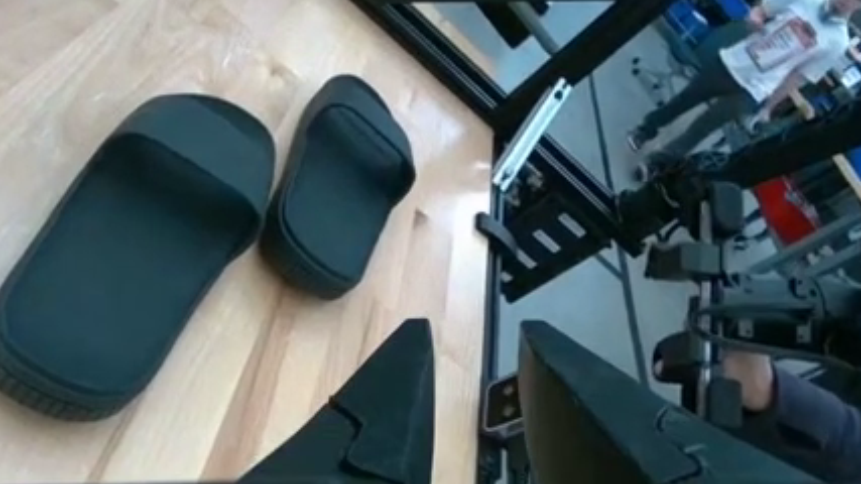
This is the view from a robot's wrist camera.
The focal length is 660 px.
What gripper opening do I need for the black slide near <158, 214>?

81 millimetres

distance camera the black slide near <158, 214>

345 millimetres

